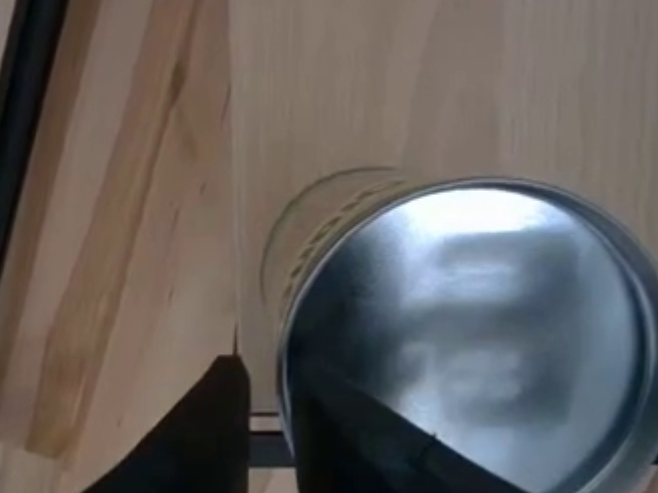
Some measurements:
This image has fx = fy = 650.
Query: For this image, determine the depth of the surface at (107, 5). Roughly is fine.
Result: 32 centimeters
Query: Tell me the distance between the camera and the surface at (330, 43). Roughly is fine.
Result: 20 centimeters
Query: camera to the surface at (121, 469) distance pls
Roughly is fine.
Result: 6 centimeters
Query: How far is the surface at (568, 9) from me, looking through this camera? Roughly is fine.
Result: 20 centimeters
Query: Measure the surface at (572, 479) to the surface at (107, 5), straight line. Roughly is fine.
Result: 30 centimeters
Query: How far into the scene is the surface at (394, 97), counting from the camera? Roughly is fine.
Result: 20 centimeters
